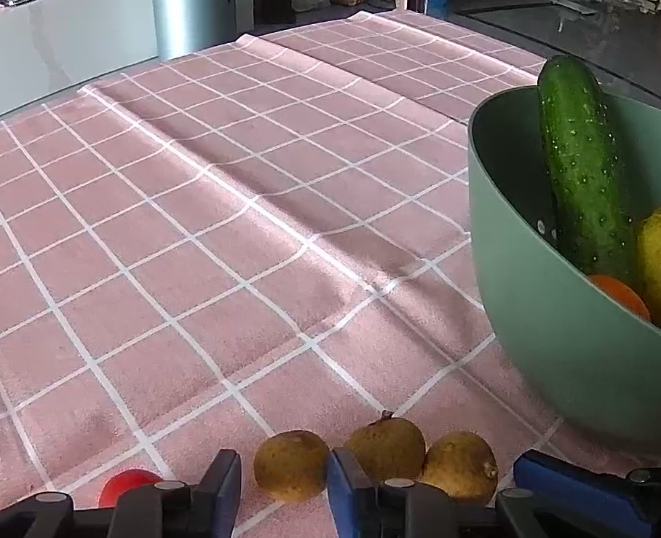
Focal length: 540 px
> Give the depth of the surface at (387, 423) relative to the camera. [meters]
Roughly 0.170 m.
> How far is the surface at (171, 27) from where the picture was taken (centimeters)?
Roughly 142.8 cm.
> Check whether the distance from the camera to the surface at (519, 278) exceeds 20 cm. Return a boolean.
False
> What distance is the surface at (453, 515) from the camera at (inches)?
Roughly 3.3 in.
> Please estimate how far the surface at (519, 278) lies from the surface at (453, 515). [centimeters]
Roughly 9.7 cm.
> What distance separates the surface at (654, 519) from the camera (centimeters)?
Roughly 11.7 cm.
